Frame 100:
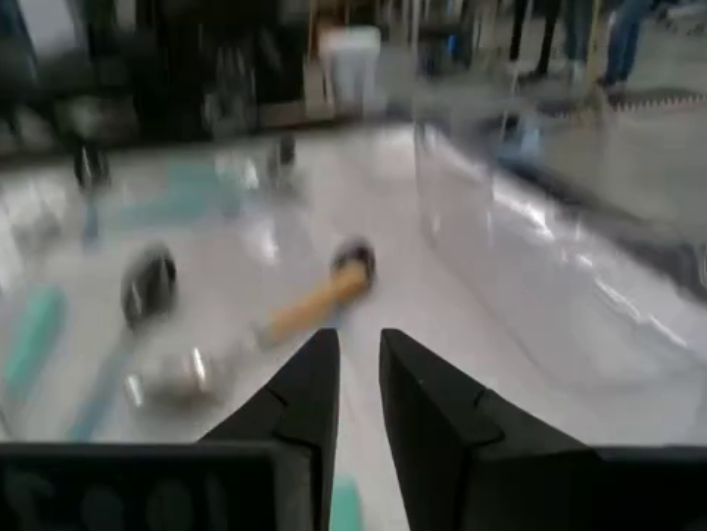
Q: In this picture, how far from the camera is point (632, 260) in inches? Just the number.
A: 15.6
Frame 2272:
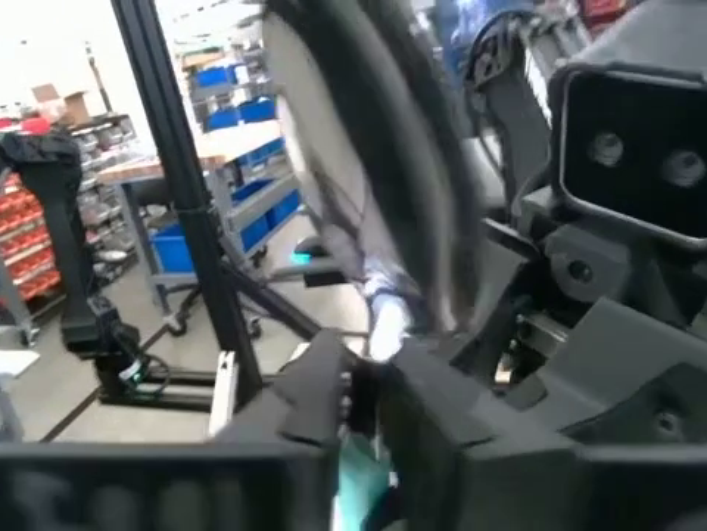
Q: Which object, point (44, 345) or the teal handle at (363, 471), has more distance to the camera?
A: point (44, 345)
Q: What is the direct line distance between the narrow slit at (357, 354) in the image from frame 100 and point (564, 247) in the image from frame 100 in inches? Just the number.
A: 8.5
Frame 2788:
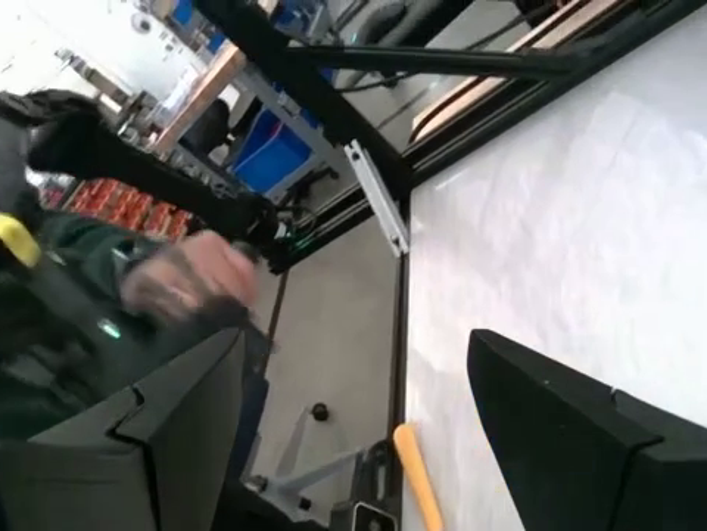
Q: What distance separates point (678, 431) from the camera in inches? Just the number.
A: 2.6
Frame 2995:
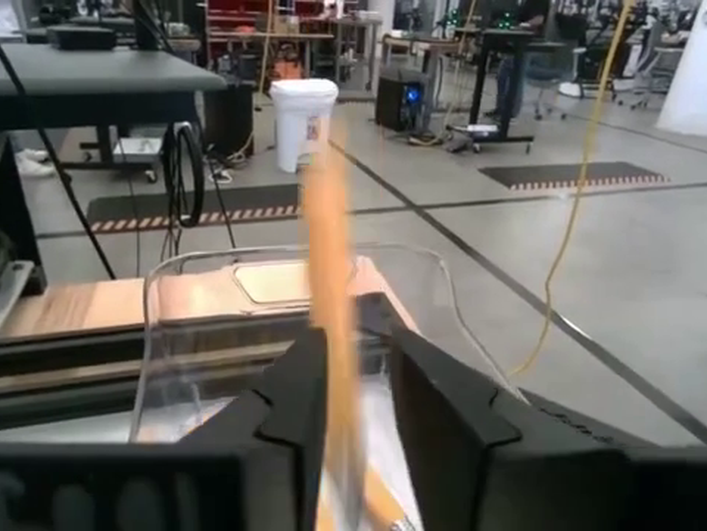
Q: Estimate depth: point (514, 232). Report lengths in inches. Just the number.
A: 107.3
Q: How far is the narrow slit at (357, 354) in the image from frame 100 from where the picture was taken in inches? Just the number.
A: 12.1
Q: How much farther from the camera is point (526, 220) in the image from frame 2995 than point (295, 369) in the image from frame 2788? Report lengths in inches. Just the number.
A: 33.5
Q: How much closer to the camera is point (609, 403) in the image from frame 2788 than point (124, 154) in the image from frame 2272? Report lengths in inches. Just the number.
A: 100.2
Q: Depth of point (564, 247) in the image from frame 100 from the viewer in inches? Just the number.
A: 16.3
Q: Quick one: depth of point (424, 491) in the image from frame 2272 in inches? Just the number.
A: 2.9
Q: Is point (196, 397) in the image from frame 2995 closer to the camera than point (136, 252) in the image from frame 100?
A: Yes
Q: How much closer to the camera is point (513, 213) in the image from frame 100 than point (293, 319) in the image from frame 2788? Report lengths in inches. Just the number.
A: 71.6
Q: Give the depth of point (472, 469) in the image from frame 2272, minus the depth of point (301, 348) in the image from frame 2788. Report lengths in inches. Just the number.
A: -80.3
